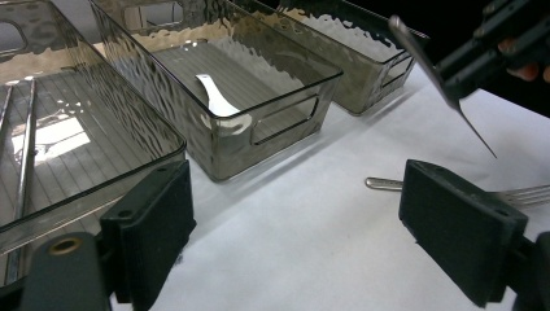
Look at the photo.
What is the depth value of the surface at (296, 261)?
Seen from the camera, the surface at (296, 261) lies at a depth of 8.5 inches.
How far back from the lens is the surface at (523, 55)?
The distance between the lens and the surface at (523, 55) is 7.8 inches.
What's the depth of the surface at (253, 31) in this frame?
Looking through the camera, the surface at (253, 31) is about 14.1 inches away.
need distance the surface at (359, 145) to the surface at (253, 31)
Measured in 3D, the distance from the surface at (359, 145) to the surface at (253, 31) is 7.7 inches.
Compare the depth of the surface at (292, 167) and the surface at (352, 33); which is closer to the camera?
Of the surface at (292, 167) and the surface at (352, 33), the one in front from the camera's view is the surface at (292, 167).
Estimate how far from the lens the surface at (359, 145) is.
The surface at (359, 145) lies at roughly 12.8 inches from the camera.
